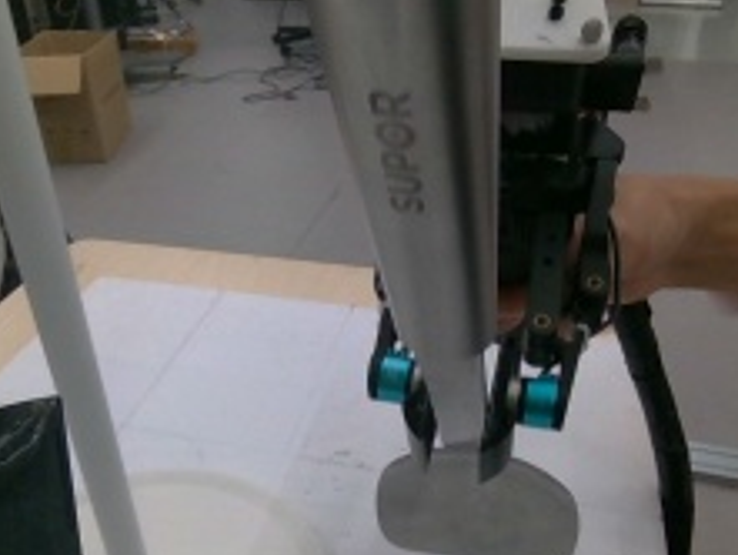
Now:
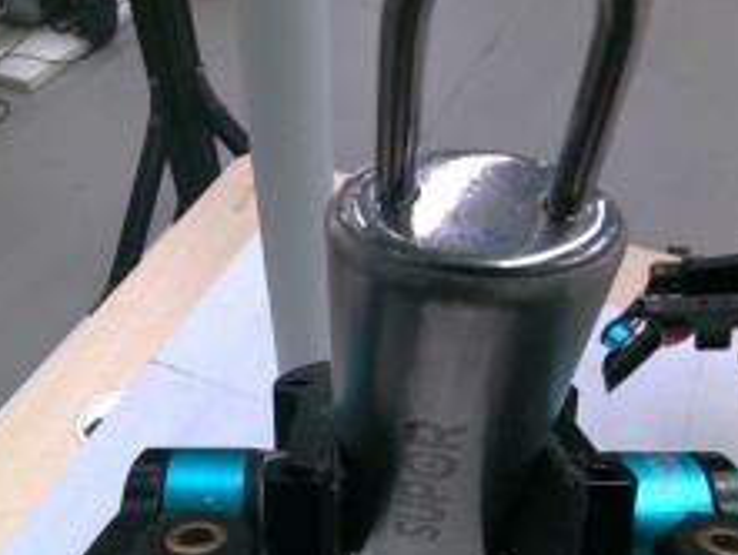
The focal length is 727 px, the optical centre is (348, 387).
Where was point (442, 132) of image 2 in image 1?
[294, 263]
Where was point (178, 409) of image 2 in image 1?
out of view
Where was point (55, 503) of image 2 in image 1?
out of view
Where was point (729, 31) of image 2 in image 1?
hidden
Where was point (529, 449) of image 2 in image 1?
on the gripper
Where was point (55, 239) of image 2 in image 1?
out of view
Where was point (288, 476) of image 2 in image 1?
on the gripper
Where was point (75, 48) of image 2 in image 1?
out of view
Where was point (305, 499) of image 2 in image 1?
moved
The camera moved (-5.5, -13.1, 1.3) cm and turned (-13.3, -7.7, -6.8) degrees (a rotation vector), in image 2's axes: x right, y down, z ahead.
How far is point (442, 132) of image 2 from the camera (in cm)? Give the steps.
Same point in image 1: (294, 263)
Lens distortion: small
Without the rotation = (294, 263) rotated by (13.3, 7.7, 6.8) degrees = (418, 79)
Shift in y = 79 - 132 = -53 px
Pixels from centre = 79 - 387 = -308 px
Depth = (focal length * move down - pixels from centre * move ahead) / shift = (727 * (-13.1) - (-308) * 1.3) / (-53) = (-9523.7 - (-400.4)) / (-53) = -9123.3 / (-53) = 172.1 cm
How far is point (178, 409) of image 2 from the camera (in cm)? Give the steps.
Same point in image 1: out of view, so can't triangulate
Depth ~ 52.7 cm
